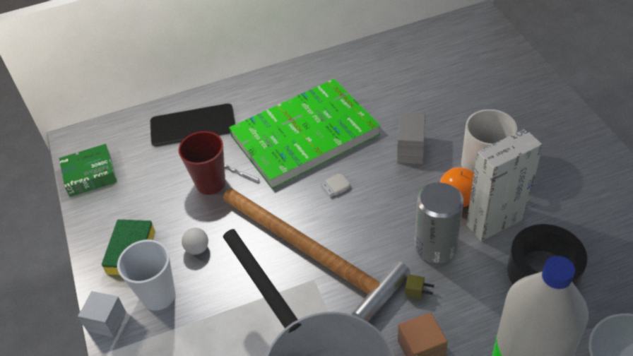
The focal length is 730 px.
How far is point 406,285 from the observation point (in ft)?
3.505

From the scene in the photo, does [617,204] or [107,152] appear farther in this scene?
[107,152]

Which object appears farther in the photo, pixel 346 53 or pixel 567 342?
pixel 346 53

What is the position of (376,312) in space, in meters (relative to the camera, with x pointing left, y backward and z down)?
(-0.088, -1.063, 0.197)

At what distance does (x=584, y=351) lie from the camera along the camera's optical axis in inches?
39.72

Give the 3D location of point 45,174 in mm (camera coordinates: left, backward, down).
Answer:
(945, -2537, -11)

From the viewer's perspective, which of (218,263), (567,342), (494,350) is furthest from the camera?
(218,263)

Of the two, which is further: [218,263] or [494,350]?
[218,263]

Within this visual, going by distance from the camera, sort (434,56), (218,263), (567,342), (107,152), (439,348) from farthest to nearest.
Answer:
(434,56)
(107,152)
(218,263)
(439,348)
(567,342)

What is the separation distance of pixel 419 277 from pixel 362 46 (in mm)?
577

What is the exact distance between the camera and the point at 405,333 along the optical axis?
990mm

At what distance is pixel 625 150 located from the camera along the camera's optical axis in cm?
124.3

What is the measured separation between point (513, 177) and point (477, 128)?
7.61 inches

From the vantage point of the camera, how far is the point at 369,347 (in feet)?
3.260

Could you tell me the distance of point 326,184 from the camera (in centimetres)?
123.0

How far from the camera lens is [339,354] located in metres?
1.027

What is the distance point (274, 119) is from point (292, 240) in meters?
0.271

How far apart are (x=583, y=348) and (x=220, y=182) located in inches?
24.45

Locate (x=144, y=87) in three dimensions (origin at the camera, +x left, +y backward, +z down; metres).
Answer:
(0.327, -1.384, -0.171)

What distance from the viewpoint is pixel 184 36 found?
133.4 centimetres

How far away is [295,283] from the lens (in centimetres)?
111.4

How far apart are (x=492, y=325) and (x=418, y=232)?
17.0 cm

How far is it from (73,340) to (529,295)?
1.659 m
